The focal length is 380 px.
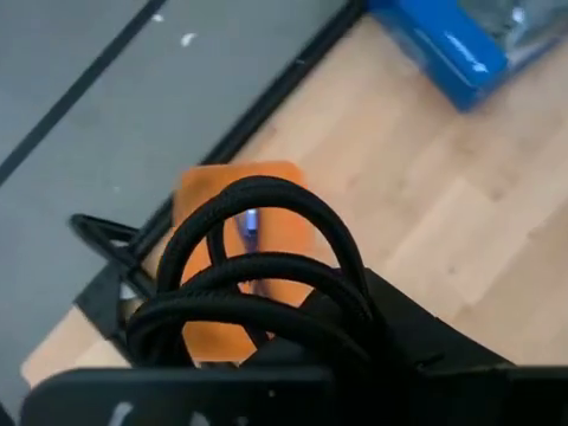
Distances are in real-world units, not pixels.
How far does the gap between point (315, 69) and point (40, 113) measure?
5.023 ft

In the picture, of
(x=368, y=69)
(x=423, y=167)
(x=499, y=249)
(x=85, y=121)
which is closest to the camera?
(x=499, y=249)

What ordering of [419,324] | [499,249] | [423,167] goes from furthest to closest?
1. [423,167]
2. [499,249]
3. [419,324]

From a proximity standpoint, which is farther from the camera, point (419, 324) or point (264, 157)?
point (264, 157)

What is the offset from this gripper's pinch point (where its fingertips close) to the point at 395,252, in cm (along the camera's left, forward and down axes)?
(-9.7, 28.3, 2.1)

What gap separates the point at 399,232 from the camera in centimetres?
39.3

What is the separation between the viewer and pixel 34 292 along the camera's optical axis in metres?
1.459

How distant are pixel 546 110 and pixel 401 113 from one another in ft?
0.489

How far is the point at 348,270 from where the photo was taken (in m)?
0.093

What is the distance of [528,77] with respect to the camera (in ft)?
1.267

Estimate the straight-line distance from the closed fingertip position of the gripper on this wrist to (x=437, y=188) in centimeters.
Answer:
32.0

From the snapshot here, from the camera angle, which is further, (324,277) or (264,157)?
(264,157)

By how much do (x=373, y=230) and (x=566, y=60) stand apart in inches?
10.77

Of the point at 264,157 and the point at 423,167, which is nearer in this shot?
the point at 423,167

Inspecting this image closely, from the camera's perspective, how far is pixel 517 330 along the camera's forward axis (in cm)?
35.0

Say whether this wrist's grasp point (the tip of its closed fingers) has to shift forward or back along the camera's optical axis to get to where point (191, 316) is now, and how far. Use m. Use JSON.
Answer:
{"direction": "back", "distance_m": 0.036}

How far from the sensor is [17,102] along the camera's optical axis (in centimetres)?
162.9

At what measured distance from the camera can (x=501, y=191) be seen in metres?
0.375

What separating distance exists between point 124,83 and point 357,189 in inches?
54.68

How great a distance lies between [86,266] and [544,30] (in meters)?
1.486

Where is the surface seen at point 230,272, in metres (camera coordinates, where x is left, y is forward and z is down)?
(0.011, 0.080, 0.012)

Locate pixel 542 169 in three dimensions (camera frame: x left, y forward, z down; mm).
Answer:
(-265, 368, -44)

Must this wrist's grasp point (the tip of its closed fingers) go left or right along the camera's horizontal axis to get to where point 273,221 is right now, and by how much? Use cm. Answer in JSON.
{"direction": "left", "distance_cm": 3.0}

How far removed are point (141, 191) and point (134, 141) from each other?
0.195m

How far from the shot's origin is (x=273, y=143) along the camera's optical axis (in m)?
0.445

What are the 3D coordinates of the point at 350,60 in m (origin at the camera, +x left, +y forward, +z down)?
(-0.078, 0.439, -0.176)

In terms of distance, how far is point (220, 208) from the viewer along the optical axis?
0.087 metres
